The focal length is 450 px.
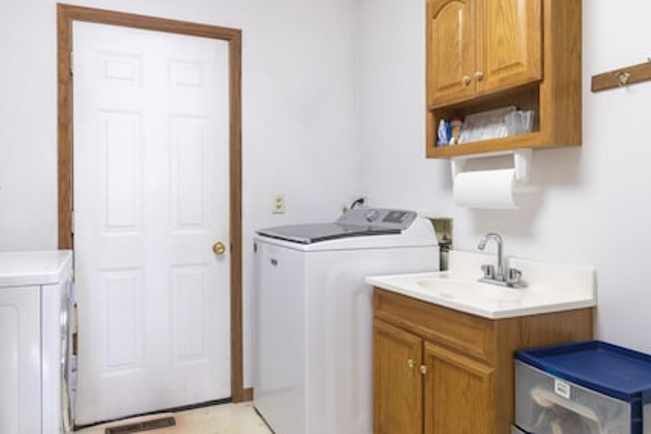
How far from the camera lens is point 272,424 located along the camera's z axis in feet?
7.71

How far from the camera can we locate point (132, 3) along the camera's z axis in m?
2.33

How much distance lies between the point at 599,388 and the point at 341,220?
1506mm

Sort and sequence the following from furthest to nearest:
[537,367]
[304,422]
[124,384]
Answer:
[124,384], [304,422], [537,367]

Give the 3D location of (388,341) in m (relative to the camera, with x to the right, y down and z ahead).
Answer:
(0.27, 0.54, 2.03)

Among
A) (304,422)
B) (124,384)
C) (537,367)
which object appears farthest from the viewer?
(124,384)

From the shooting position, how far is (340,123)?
2.95 metres

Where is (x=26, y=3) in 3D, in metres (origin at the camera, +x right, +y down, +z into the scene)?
(-1.51, -1.08, 2.09)

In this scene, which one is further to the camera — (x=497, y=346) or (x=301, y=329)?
(x=301, y=329)

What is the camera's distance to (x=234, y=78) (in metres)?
2.61

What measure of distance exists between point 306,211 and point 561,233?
4.73 ft

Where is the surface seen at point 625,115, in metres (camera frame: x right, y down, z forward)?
(1.00, -0.35, 1.64)

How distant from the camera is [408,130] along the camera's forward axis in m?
2.58

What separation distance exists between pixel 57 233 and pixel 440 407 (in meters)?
1.96

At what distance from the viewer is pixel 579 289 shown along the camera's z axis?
69.4 inches

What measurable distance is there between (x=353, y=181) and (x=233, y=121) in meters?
0.89

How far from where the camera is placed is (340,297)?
208 centimetres

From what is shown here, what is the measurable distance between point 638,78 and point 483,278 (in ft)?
3.02

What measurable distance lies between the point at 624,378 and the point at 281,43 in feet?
7.66

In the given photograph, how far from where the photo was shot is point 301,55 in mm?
2822

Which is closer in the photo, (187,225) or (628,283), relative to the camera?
(628,283)

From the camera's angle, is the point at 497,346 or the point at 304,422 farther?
the point at 304,422

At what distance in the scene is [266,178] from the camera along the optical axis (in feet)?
8.93
